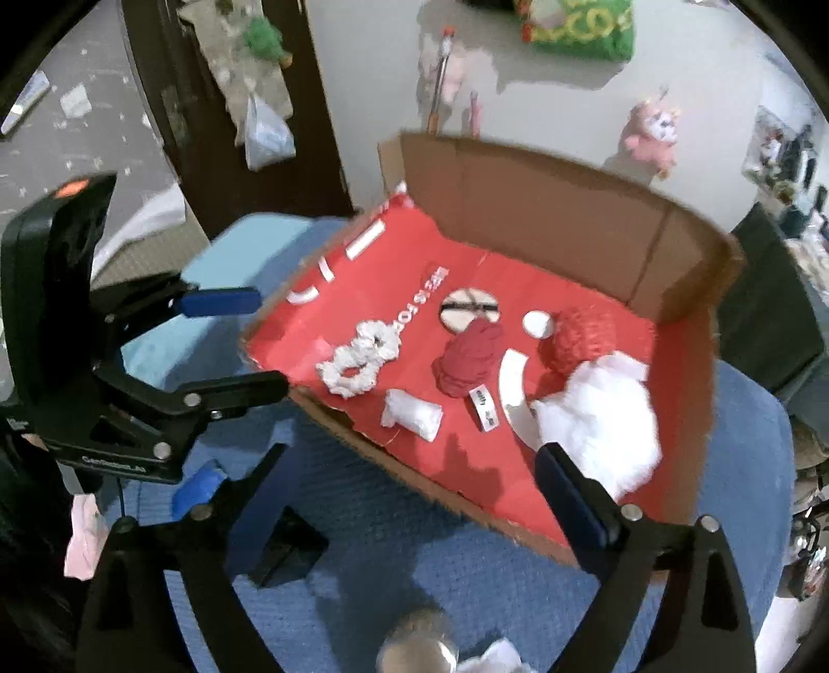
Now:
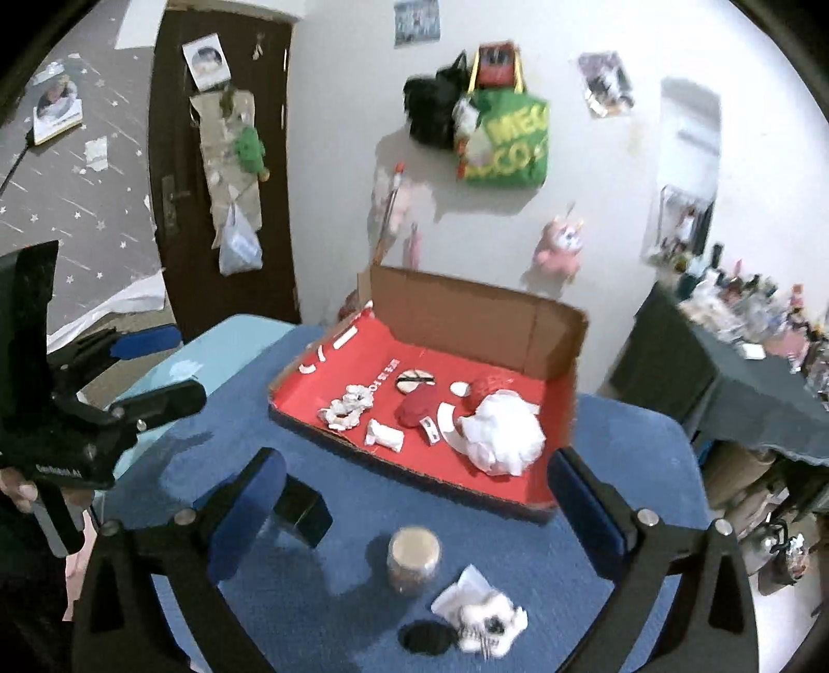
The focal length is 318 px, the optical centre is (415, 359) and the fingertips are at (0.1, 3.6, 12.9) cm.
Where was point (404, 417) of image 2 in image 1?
[446, 376]
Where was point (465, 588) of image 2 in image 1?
[490, 659]
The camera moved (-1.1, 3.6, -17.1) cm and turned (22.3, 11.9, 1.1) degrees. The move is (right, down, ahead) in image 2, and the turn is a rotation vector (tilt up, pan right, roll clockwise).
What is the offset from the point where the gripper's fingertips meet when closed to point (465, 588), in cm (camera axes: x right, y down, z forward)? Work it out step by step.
Match in image 1: (490, 659)
Lens distortion: too large to triangulate
Depth by eye ≈ 22.6 cm
Right of the camera ≈ 4.4 cm
Down from the camera ≈ 20.3 cm
From the fingertips = (right, down, depth) - fingertips = (4.4, 20.3, 22.6) - (0.1, 3.6, 12.9) = (4.3, 16.7, 9.7) cm
Is that point where the fingertips would close? no
